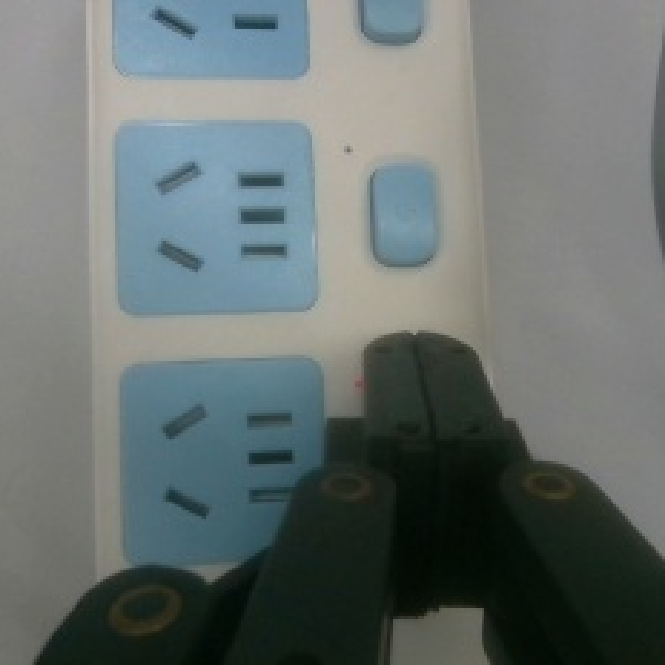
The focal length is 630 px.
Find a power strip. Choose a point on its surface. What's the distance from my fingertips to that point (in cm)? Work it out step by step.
Where the fingertips would meet: pixel (406, 380), depth ≈ 11.2 cm
Power strip: pixel (288, 288), depth ≈ 10.9 cm
Forward = object depth − fingertip depth = 10.9 − 11.2 = -0.3 cm
Right of the fingertips ≈ -2.1 cm
Down from the fingertips ≈ -1.6 cm
Total distance = √(forward² + right² + down²) = √((-0.3)² + (-2.1)² + (-1.6)²) = 2.7 cm
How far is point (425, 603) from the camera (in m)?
0.080
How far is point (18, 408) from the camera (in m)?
0.130
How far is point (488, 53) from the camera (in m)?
0.149
